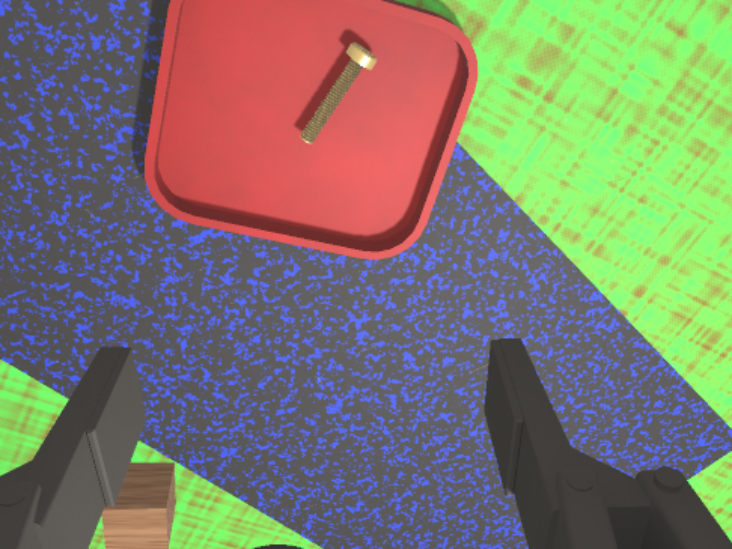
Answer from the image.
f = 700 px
- closest to lens, the tray at pixel (270, 86) or the cube at pixel (142, 510): The tray.
- point (320, 334) behind point (0, 89) (depth): 0.09 m.
- depth to the bolt at pixel (339, 89): 0.35 m.
- camera-to-point (383, 321) distance: 0.44 m.
- the tray at pixel (270, 86) ↔ the bolt at pixel (339, 89) distance: 0.04 m.
- point (521, 133) distance from viewpoint: 0.38 m.
- point (160, 402) vs point (277, 158) nearer camera: Point (277, 158).
- point (630, 223) distance from lens: 0.42 m.
